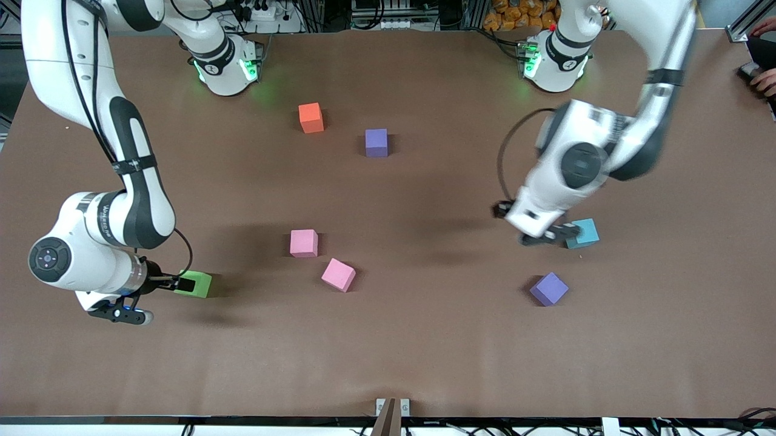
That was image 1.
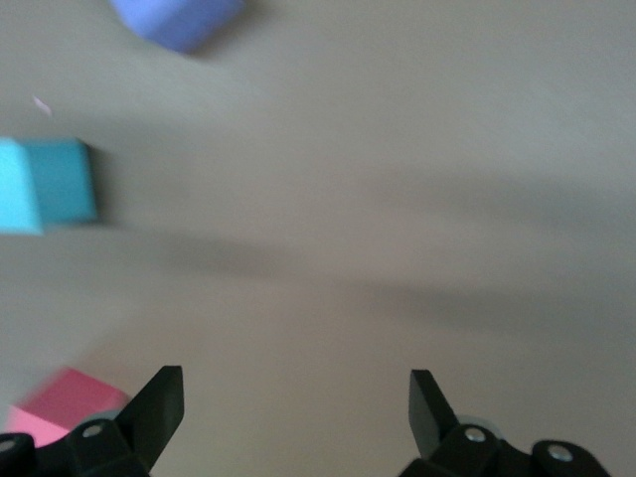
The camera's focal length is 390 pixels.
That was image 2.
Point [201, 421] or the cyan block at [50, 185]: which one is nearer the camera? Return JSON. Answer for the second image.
{"estimate": "cyan block at [50, 185]"}
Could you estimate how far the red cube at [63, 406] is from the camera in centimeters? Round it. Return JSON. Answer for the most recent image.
{"estimate_cm": 34}
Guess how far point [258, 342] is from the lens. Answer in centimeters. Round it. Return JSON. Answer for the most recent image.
{"estimate_cm": 35}
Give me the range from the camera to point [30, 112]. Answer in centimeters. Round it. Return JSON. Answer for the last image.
{"estimate_cm": 31}
